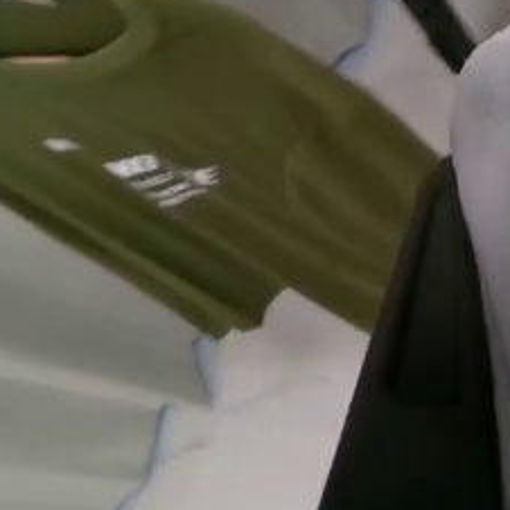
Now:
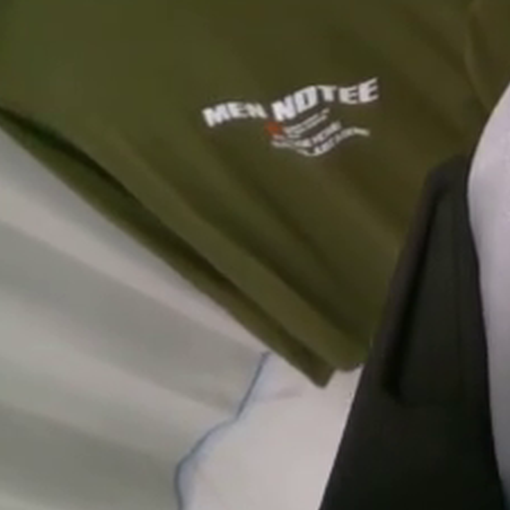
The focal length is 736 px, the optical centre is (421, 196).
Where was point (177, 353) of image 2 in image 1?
[63, 434]
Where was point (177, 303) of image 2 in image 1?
[51, 382]
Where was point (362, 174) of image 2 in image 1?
[223, 216]
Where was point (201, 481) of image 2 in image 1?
out of view
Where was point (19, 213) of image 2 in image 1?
out of view
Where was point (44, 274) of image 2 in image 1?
out of view
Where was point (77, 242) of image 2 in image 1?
out of view
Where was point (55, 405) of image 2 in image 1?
out of view
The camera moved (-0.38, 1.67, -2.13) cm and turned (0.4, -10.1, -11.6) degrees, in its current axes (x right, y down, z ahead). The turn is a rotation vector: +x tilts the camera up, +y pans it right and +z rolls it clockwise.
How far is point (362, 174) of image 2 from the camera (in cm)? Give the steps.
In image 1: (223, 216)
Lens distortion: small
Without the rotation = (223, 216) rotated by (-0.4, 10.1, 11.6) degrees = (356, 194)
Shift in y = 194 - 174 = 20 px
Pixels from centre = 194 - 196 = -2 px
Depth = (focal length * move down - pixels from centre * move ahead) / shift = (736 * 1.67 - (-2) * (-2.13)) / 20 = (1229.12 - 4.26) / 20 = 1224.86 / 20 = 61.2 cm
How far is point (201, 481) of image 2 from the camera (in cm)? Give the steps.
In image 1: out of view, so can't triangulate
Depth ~ 146.2 cm
